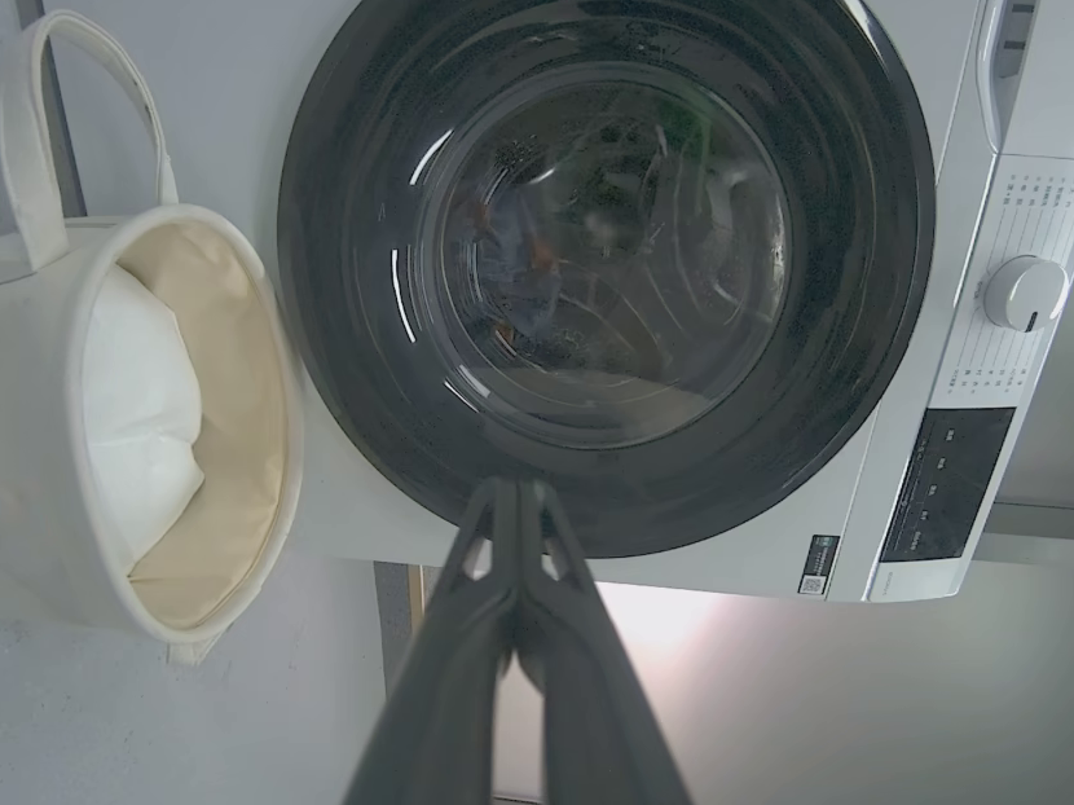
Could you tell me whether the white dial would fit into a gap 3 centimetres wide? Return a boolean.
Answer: false
